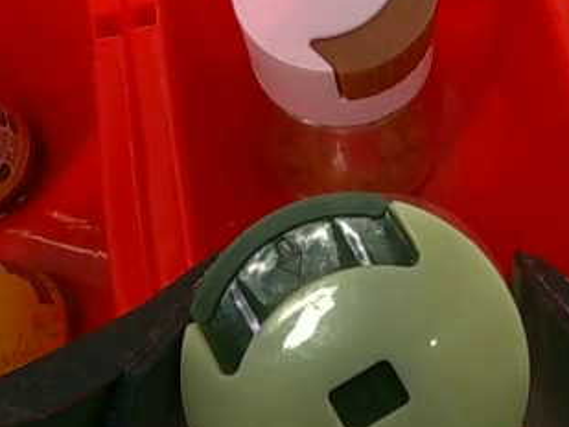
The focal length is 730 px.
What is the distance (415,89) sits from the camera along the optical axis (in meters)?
0.175

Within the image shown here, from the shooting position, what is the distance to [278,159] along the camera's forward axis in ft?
0.706

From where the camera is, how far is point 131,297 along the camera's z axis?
176 mm

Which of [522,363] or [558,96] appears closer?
[522,363]

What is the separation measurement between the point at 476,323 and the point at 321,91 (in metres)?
0.080

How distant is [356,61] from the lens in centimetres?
15.0

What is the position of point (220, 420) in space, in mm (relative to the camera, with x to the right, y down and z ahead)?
(-8, 26, 96)

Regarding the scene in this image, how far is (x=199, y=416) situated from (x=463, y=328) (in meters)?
0.036

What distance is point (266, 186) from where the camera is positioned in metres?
0.248

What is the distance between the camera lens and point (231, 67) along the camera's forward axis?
25.1 centimetres

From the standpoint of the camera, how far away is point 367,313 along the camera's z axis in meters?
0.091

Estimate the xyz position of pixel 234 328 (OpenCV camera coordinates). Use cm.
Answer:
(-0.6, 1.5, 9.7)

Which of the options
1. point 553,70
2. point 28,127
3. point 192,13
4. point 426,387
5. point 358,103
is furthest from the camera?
point 28,127

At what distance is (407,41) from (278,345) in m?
0.082

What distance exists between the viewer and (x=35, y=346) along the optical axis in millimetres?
219

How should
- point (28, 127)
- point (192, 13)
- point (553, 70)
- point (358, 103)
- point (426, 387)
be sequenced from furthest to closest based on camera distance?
point (28, 127) > point (192, 13) > point (553, 70) > point (358, 103) > point (426, 387)

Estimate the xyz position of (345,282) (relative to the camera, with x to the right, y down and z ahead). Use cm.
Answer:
(0.8, 0.9, 9.2)

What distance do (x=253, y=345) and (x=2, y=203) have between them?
184mm

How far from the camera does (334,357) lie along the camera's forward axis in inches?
3.60

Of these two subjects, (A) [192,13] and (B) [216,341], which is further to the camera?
(A) [192,13]

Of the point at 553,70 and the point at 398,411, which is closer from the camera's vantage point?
the point at 398,411

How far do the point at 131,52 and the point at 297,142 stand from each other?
0.049 metres

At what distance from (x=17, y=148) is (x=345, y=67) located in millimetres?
139
